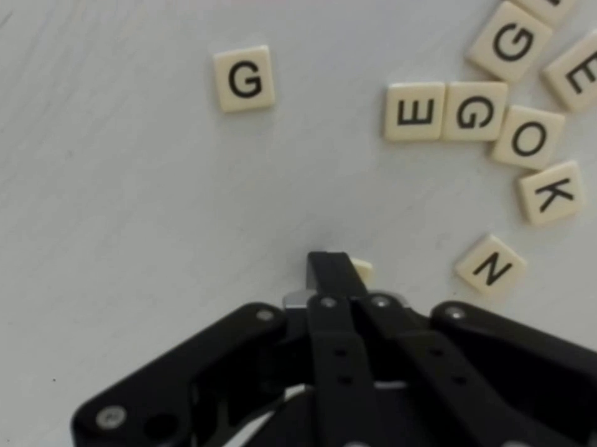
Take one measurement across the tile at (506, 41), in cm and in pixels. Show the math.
Real size ≈ 1.9 cm
Opposite edges: (485, 27), (534, 60)
Size in pixels = √((534 - 485)² + (60 - 27)²) = 59 px
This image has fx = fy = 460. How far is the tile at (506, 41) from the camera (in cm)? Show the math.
Depth = focal length × real size / size in pixels = 460 × 1.9 / 59 = 14.8 cm
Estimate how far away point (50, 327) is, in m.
0.192
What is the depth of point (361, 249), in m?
0.172
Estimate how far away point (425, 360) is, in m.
0.095
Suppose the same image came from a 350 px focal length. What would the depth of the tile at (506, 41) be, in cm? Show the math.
Depth = focal length × real size / size in pixels = 350 × 1.9 / 59 = 11.3 cm
